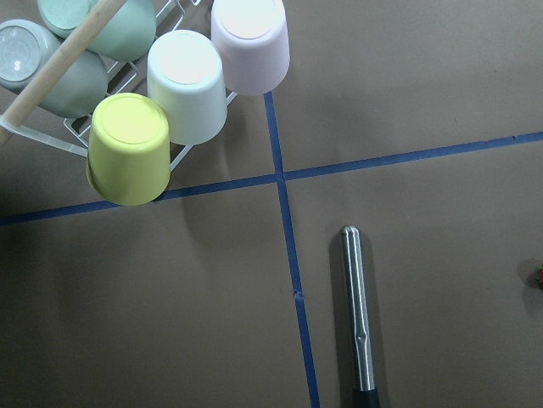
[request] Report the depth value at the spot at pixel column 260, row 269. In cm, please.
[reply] The camera is separated from the spot at pixel column 260, row 269 by 44 centimetres.
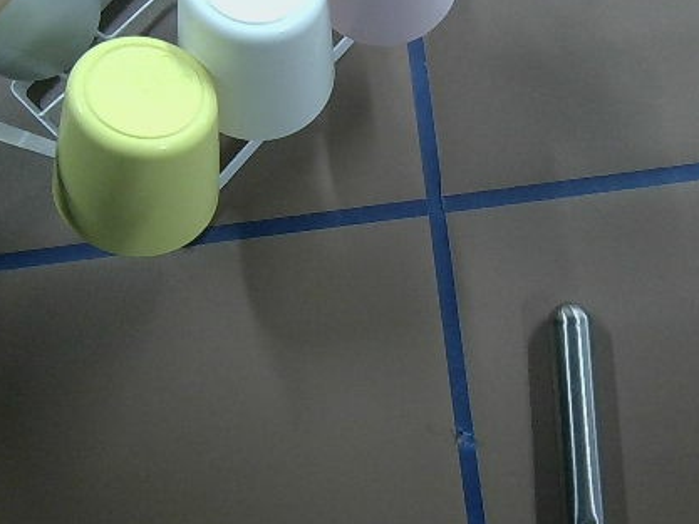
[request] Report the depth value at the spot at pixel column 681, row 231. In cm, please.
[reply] The camera is separated from the spot at pixel column 681, row 231 by 43 centimetres.
